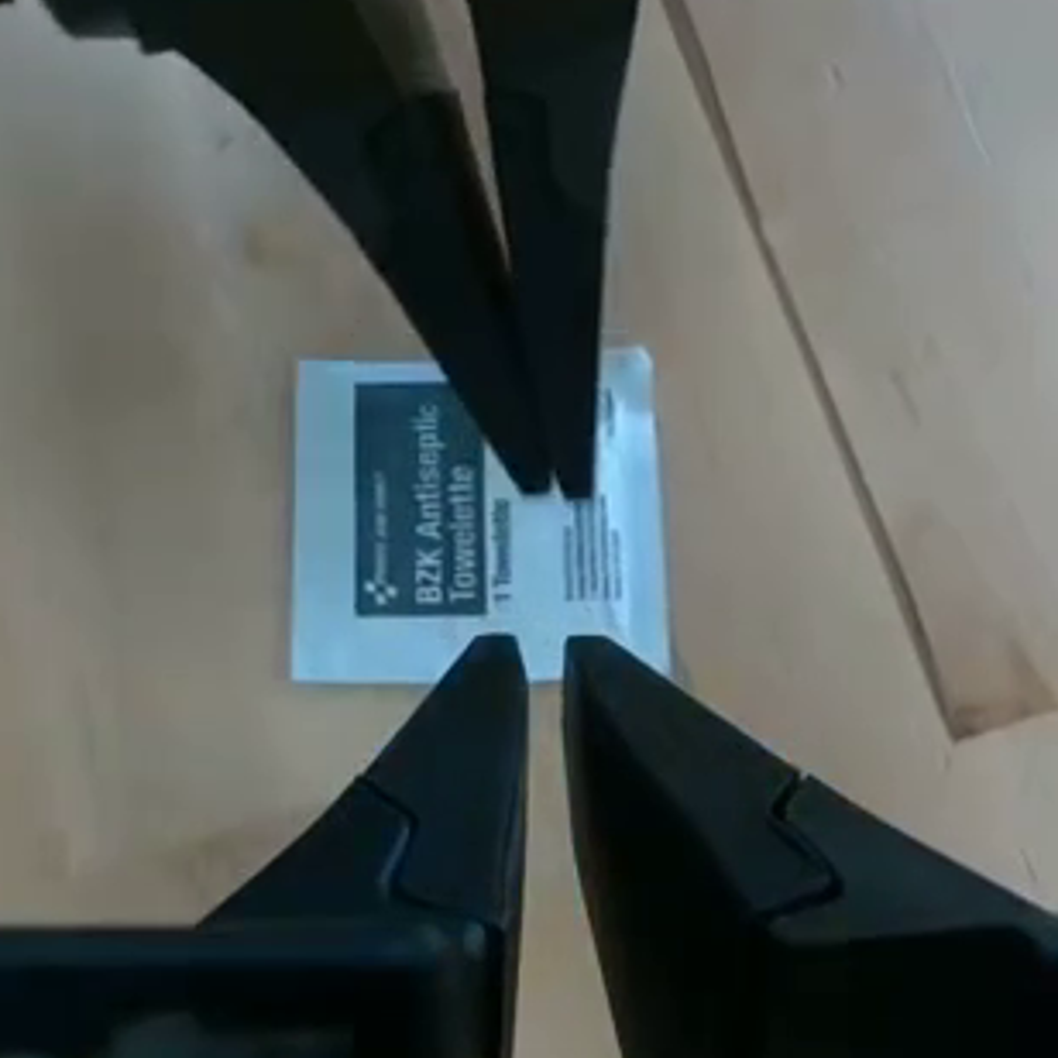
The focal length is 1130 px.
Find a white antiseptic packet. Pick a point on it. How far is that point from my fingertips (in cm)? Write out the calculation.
Where the fingertips would meet: at (568, 701), depth ~ 10.9 cm
White antiseptic packet: at (444, 561), depth ~ 17.3 cm
Ahead = object depth - fingertip depth = 17.3 - 10.9 = 6.4 cm
Right of the fingertips ~ -1.3 cm
Down from the fingertips ~ -1.1 cm
Straight-line distance = sqrt(ahead**2 + right**2 + down**2) = sqrt(6.4**2 + (-1.3)**2 + (-1.1)**2) = 6.6 cm
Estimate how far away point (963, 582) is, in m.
0.169
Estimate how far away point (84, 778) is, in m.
0.169
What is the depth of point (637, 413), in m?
0.176
